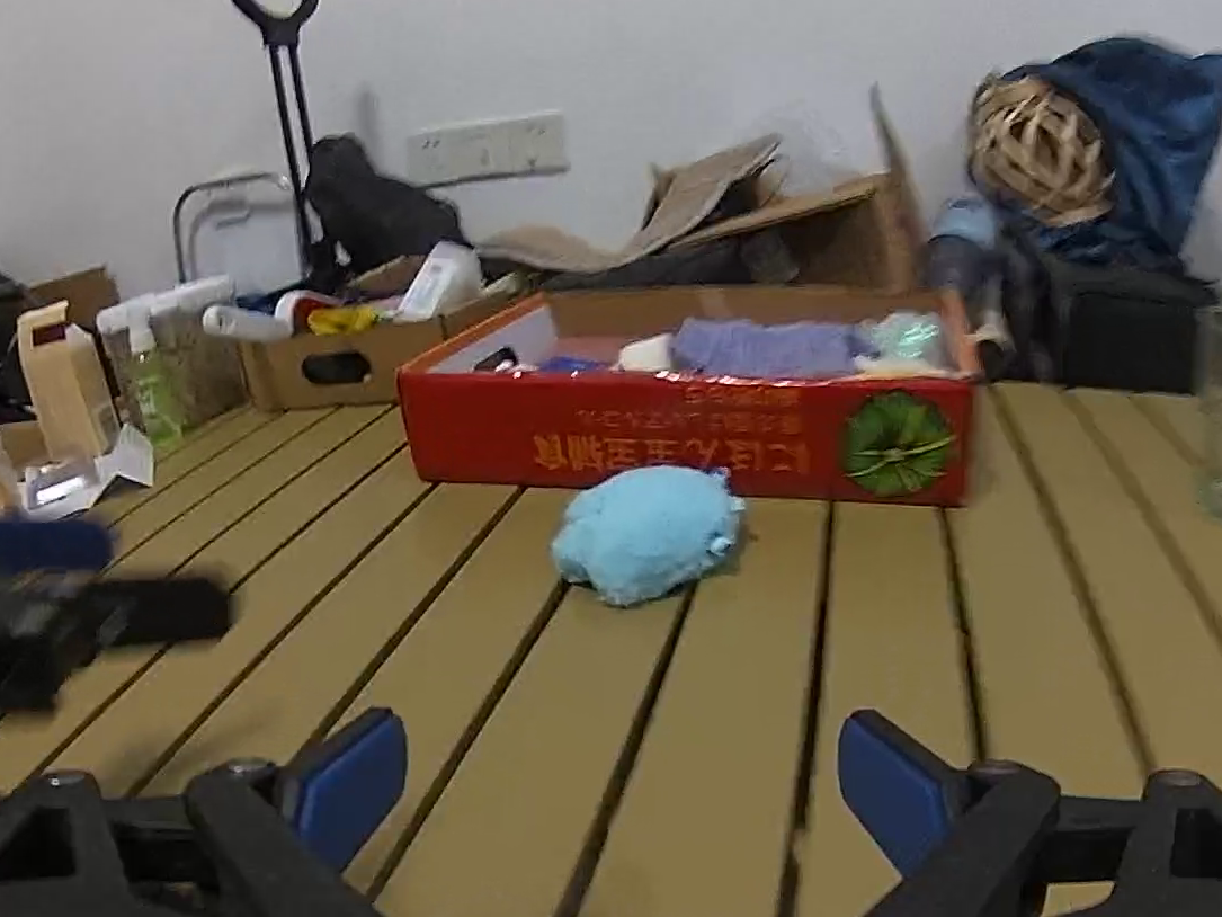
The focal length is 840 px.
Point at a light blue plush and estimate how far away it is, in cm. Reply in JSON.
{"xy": [647, 532], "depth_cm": 36.8}
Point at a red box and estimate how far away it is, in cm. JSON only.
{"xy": [847, 436], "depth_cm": 41.3}
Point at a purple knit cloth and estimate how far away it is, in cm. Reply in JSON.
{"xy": [722, 349], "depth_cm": 53.4}
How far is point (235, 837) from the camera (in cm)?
7.5
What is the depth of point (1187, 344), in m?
0.70
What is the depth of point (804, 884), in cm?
21.8
